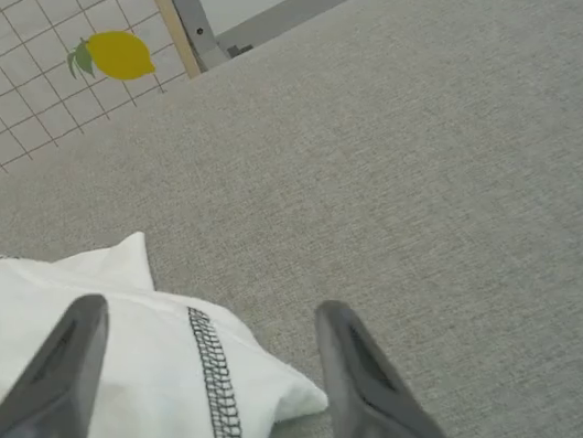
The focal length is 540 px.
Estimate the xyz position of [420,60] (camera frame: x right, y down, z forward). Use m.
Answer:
(0.064, -0.080, 0.300)

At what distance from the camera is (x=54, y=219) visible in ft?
0.942

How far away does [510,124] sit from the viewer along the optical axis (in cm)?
25.0

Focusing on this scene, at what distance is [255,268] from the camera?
223mm

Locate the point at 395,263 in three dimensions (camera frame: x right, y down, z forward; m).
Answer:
(0.037, 0.017, 0.211)

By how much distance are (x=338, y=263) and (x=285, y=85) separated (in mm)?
141

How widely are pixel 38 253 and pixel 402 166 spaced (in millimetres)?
184

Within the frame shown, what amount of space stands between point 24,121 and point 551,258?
2.683ft

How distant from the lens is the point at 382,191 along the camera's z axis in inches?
9.35

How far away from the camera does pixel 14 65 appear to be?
0.762 metres

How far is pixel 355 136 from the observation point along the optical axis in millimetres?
267

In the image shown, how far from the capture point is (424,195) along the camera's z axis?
0.758 ft

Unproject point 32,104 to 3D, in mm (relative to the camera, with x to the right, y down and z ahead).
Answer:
(-401, -181, 806)

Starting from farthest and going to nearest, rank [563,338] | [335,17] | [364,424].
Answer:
[335,17] > [563,338] > [364,424]

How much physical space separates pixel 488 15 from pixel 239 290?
205mm

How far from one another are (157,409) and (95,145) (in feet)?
0.765

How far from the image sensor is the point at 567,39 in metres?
0.282

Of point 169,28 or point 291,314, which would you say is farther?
point 169,28

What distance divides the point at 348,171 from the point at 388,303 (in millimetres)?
73

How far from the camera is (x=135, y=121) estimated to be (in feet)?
1.120

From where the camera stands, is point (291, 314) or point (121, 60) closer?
point (291, 314)

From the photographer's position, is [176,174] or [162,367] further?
[176,174]

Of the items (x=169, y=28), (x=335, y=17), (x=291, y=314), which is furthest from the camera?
(x=169, y=28)
